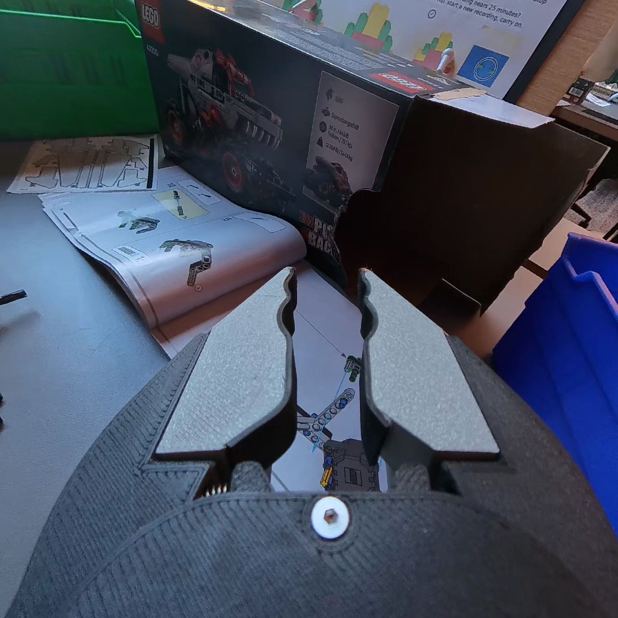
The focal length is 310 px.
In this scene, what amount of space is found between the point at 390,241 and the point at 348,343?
95 millimetres

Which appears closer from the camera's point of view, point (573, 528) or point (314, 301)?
point (573, 528)

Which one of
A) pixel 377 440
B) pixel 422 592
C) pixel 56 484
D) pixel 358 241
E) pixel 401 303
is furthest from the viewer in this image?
pixel 358 241

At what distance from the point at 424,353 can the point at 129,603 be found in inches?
2.95

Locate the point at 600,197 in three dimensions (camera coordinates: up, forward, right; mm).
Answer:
(940, 2457, 2469)

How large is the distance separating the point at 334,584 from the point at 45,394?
0.635 feet

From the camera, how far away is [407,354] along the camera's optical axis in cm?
8.6

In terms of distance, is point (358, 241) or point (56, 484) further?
point (358, 241)

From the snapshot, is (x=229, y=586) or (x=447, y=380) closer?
(x=229, y=586)

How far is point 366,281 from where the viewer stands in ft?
0.398

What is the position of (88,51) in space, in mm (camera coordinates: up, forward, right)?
(236, 297, -200)

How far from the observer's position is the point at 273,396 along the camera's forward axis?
7.6 centimetres

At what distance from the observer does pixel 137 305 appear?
0.190 meters

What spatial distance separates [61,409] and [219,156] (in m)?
0.222

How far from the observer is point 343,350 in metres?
0.217

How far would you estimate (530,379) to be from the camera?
0.183 meters

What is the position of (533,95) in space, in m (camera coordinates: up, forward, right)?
(0.166, 0.229, 0.176)

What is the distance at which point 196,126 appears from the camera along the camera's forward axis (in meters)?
0.283

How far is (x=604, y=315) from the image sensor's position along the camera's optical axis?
5.31 inches

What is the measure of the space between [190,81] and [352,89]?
0.529 feet

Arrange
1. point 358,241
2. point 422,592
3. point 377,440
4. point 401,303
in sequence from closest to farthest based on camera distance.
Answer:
point 422,592, point 377,440, point 401,303, point 358,241

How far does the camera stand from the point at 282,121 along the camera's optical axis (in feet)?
0.700

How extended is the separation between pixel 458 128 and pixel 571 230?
13.77 inches
